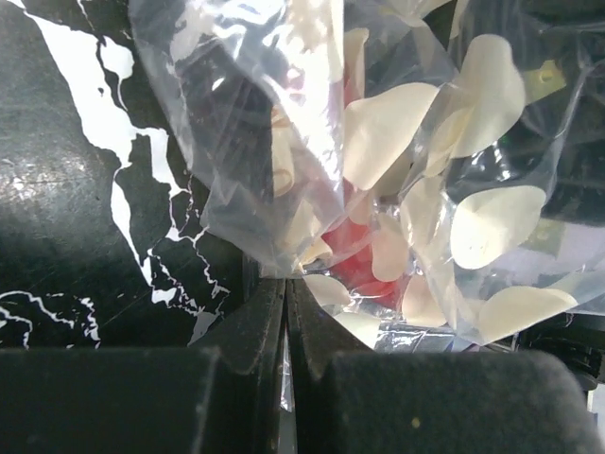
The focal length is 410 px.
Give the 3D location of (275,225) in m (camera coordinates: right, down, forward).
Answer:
(-0.008, 0.000, 0.122)

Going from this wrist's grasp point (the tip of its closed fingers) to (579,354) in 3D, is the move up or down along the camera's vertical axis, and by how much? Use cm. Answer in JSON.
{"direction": "down", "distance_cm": 8.1}

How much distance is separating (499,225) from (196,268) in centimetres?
8.6

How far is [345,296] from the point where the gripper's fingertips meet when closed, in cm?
2.6

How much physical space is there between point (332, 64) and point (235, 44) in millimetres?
23

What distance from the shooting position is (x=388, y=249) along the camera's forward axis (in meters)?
0.127

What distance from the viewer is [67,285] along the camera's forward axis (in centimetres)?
8.6

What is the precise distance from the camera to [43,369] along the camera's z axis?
0.032 m

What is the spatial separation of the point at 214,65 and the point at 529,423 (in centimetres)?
9.4

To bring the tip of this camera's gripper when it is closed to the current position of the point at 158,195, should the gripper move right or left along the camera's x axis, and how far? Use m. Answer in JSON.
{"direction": "left", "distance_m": 0.029}

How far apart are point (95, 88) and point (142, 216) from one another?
0.031m

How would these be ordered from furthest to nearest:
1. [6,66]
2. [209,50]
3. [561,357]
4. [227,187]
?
[561,357] → [227,187] → [209,50] → [6,66]

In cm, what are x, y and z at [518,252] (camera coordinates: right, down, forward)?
(6.1, 0.7, 11.6)

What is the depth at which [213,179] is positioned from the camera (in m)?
0.113

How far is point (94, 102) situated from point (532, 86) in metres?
0.102

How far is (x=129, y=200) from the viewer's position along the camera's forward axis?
95mm

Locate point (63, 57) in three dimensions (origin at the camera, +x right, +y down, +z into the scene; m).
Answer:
(-0.046, -0.033, 0.077)

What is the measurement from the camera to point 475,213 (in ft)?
0.372

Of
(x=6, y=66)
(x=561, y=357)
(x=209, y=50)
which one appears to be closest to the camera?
(x=6, y=66)

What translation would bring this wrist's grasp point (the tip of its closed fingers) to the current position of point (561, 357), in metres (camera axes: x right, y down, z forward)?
(0.218, 0.087, 0.187)

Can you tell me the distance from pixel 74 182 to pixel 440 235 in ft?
0.310

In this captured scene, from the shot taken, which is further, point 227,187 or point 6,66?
point 227,187

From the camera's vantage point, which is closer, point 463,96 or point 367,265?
point 463,96

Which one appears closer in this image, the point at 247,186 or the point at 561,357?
the point at 247,186

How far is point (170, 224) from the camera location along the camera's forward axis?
0.107 meters

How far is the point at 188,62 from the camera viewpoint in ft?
0.315

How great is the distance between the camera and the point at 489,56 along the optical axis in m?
0.105
